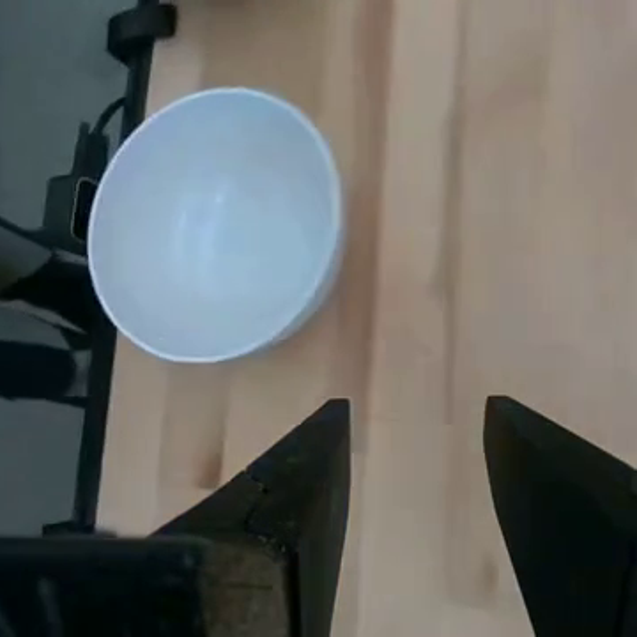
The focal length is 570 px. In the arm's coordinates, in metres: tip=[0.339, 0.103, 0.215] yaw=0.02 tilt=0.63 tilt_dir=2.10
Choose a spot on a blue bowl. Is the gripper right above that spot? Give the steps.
Blue bowl: at (213, 225)
Where the gripper would land: (514, 422)
Gap right in the image ≈ -0.177 m
Gap up in the image ≈ 0.124 m
Image right, in the arm's axes = (cos(yaw), sin(yaw)) = (cos(0.02), sin(0.02)) = (1.000, 0.020)
Image up, in the arm's axes = (-sin(yaw), cos(yaw)) = (-0.020, 1.000)
Move = gap right × image right + gap up × image up = -0.177 × (1.000, 0.020) + 0.124 × (-0.020, 1.000) = (-0.179, 0.120) m
Goal = tip + move = (0.339, 0.103) + (-0.179, 0.120) = (0.160, 0.223) m
Length of the move = √((-0.179)² + 0.120²) = 0.216 m
Lined up (within 0.02 m)? 0.216 ≥ 0.02, so no
